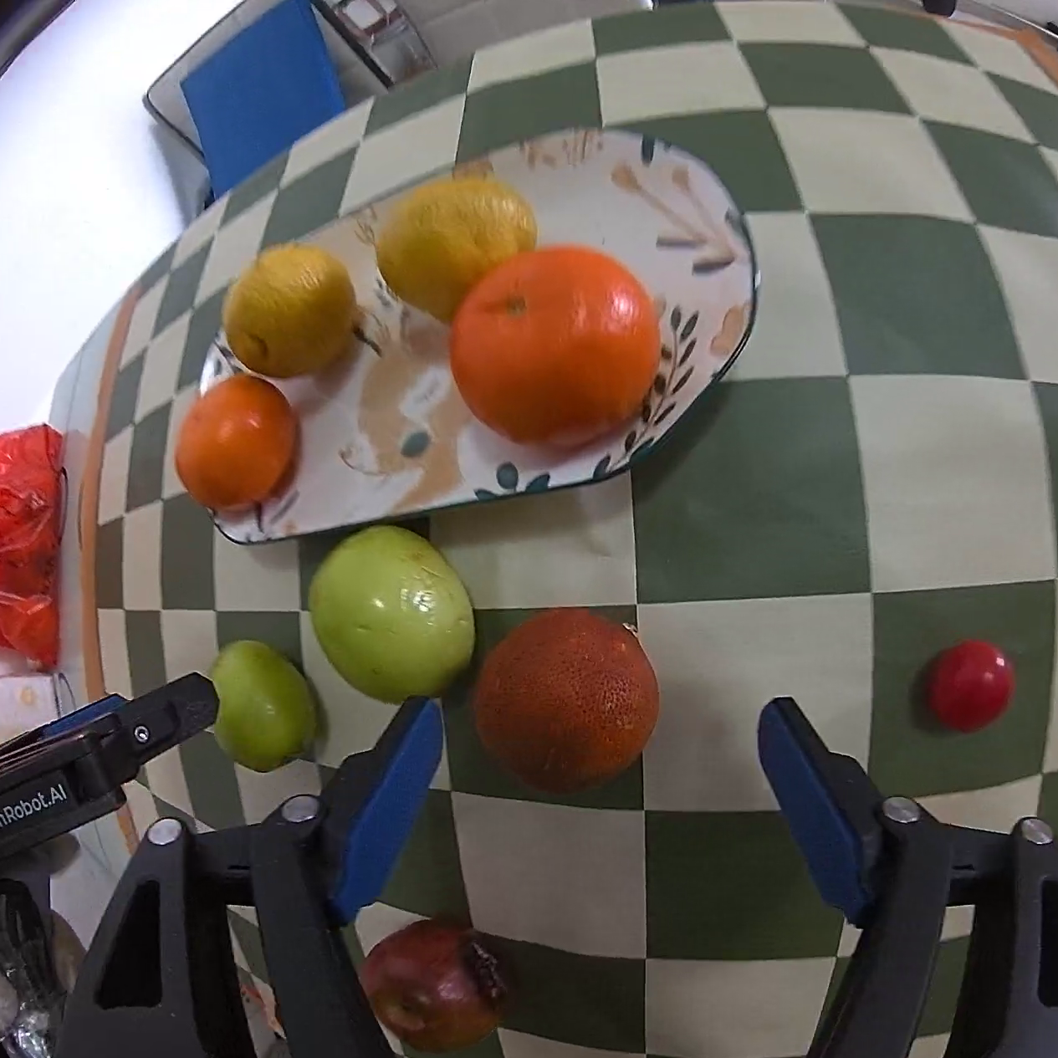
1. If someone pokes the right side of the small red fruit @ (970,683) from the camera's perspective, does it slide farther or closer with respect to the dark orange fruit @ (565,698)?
Closer.
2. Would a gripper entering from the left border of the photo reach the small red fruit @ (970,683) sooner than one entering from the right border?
No.
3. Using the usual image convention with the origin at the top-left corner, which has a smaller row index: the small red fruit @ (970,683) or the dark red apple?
The small red fruit.
